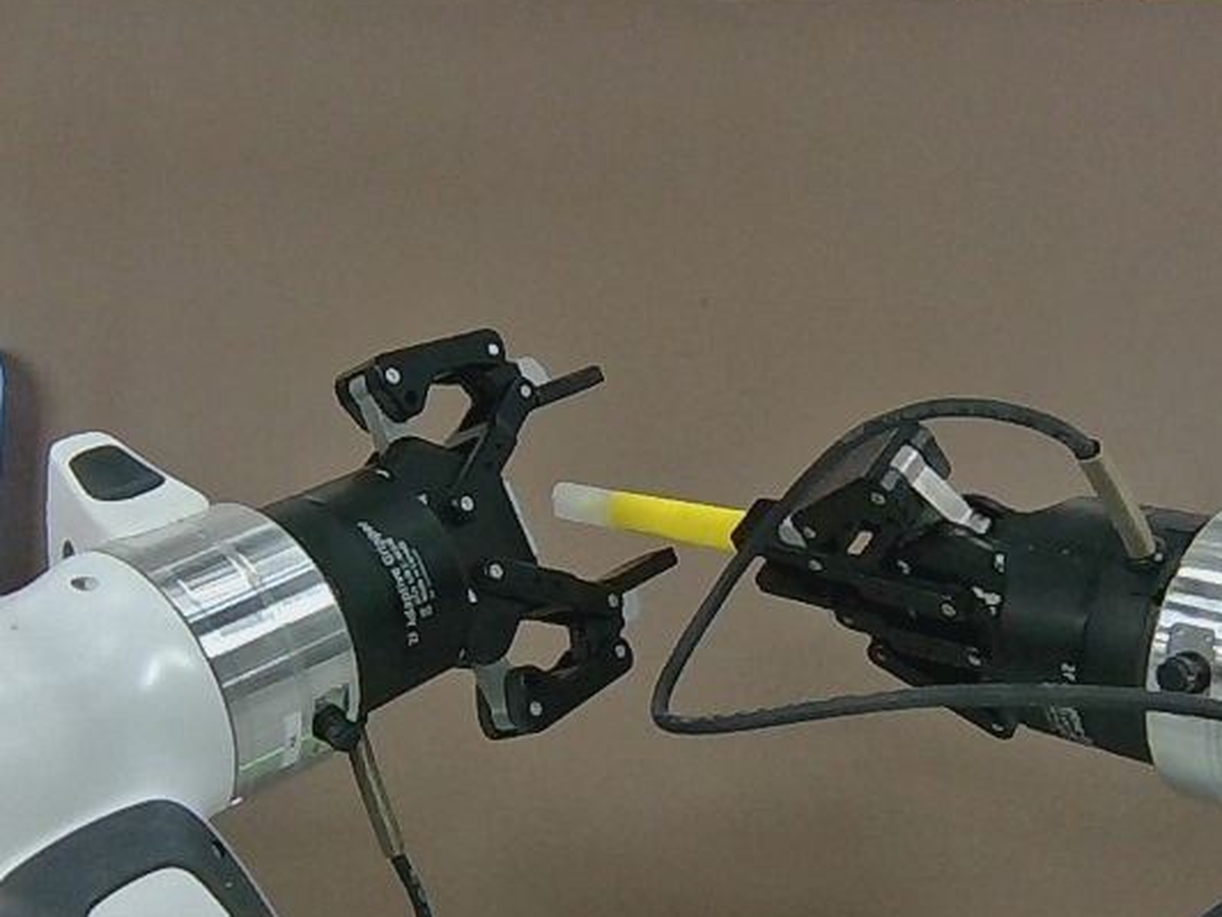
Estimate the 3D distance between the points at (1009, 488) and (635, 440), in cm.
21.4
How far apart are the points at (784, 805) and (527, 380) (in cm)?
35.4
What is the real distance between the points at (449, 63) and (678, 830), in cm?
46.7
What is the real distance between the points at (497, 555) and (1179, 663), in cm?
25.0
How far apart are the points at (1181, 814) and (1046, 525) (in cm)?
45.2
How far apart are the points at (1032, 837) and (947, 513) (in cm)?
41.8
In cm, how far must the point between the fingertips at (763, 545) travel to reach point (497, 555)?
9.9
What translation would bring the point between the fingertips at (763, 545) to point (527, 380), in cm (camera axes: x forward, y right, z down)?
0.2, -8.8, -6.2
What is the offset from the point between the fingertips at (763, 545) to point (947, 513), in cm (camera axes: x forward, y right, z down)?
-10.0, 5.3, -0.7
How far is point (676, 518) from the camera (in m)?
0.608
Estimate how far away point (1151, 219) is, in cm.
92.5
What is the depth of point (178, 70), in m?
0.926
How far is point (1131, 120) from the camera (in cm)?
92.8
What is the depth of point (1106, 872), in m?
0.860
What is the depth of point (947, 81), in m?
0.929
